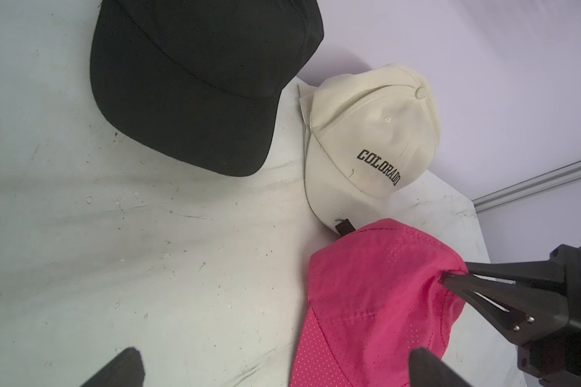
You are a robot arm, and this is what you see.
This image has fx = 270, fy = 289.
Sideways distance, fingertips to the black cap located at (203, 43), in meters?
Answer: 0.064 meters left
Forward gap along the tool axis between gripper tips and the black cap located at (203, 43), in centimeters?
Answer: 20.1 centimeters
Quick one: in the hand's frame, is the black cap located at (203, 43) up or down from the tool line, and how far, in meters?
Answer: 0.103 meters up
